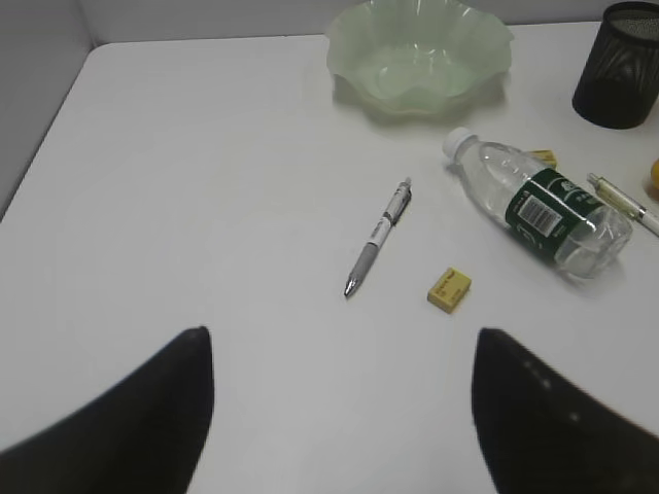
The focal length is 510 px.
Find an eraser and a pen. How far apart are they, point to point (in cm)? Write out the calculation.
Eraser: pixel (450, 289), depth: about 40.1 cm
Pen: pixel (378, 237), depth: about 44.1 cm
Gap across the image: about 6.7 cm
Depth gap = 44.1 - 40.1 = 4.0 cm
Distance = sqrt(gap across the image^2 + depth gap^2) = sqrt(6.7^2 + 4.0^2) = 7.8 cm
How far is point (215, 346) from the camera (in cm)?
38.5
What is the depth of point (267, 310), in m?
0.405
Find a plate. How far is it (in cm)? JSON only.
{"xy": [417, 53], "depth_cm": 64.2}
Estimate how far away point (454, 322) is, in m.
0.393
